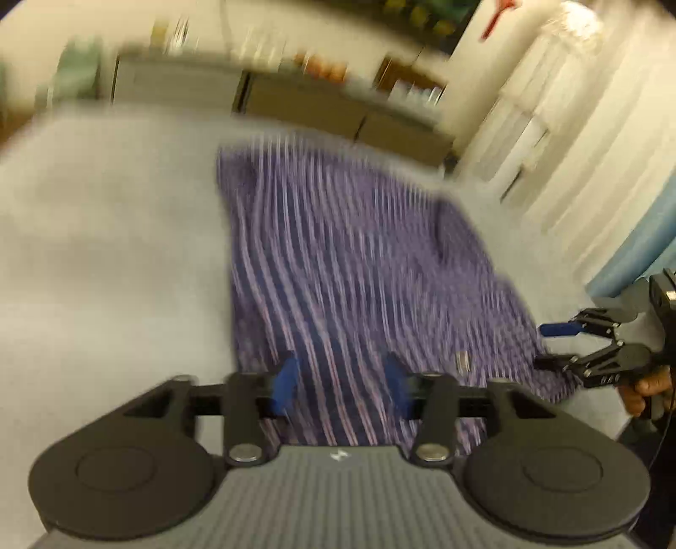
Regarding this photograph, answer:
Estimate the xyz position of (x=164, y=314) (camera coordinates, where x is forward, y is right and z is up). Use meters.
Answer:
(0.203, -0.126, -0.019)

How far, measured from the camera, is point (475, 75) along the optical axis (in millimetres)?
1482

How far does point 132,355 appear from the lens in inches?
6.80

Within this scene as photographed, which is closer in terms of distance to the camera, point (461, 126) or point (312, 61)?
point (312, 61)

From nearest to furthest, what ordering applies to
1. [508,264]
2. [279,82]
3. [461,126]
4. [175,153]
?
1. [175,153]
2. [508,264]
3. [279,82]
4. [461,126]

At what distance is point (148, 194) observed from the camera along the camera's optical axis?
11.07 inches

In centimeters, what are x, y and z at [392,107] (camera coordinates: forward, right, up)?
(131.4, 26.4, 87.1)

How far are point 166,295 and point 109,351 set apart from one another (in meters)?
0.07

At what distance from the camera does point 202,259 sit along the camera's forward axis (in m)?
0.25

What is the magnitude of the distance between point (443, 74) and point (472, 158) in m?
0.56

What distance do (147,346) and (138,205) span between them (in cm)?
16.5

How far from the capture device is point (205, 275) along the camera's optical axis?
0.794ft

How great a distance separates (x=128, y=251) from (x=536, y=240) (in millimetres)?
878

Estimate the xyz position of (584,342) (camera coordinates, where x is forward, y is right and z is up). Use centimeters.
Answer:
(45.6, 47.0, -10.4)

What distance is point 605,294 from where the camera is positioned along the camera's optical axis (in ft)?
4.00

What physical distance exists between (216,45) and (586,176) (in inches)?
82.03

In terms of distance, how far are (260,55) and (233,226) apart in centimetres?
128.4

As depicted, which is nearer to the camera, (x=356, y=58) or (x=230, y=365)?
(x=230, y=365)

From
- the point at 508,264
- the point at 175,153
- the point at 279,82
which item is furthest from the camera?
the point at 279,82

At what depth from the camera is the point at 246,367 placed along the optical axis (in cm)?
19.8

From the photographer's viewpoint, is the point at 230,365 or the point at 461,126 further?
the point at 461,126

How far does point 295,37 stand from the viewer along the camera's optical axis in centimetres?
119.8

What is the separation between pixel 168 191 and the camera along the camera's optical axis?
29.7 cm
